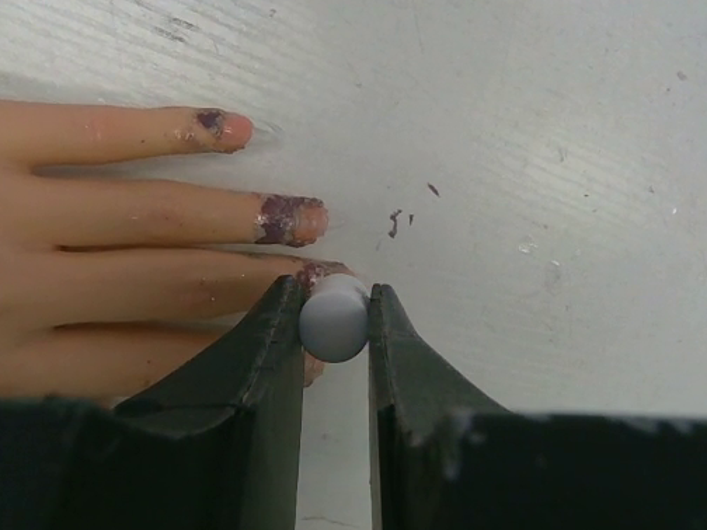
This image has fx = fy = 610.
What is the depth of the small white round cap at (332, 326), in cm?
13.2
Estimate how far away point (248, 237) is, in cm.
15.7
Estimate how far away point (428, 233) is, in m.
0.191
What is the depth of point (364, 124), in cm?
17.9
